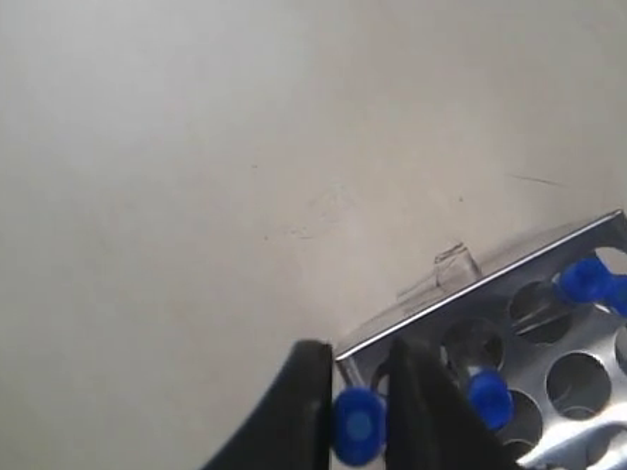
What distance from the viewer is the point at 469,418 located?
0.297 feet

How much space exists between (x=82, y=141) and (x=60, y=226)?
1.50 inches

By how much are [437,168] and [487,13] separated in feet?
0.258

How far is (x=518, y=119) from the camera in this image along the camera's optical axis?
12.37 inches

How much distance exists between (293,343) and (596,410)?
0.427ft

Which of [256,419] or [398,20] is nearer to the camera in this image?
[256,419]

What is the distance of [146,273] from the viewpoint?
0.308m

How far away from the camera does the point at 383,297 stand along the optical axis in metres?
0.306

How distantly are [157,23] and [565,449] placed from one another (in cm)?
24.4

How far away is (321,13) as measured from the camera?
32.0 cm

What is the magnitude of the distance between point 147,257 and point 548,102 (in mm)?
194

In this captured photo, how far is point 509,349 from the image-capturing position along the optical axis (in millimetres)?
222

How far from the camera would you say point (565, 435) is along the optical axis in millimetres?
219

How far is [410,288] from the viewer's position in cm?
30.6

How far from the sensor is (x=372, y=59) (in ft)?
1.041

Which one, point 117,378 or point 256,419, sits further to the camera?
point 117,378

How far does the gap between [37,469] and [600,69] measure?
302 mm

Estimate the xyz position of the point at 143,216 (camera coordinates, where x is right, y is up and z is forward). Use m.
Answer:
(-0.074, 0.008, 0.311)

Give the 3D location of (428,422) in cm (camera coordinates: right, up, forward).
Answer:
(1.5, -2.4, 8.9)

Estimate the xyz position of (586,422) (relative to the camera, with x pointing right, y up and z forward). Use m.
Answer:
(0.087, -0.060, 0.220)

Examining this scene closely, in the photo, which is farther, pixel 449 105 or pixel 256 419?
pixel 449 105
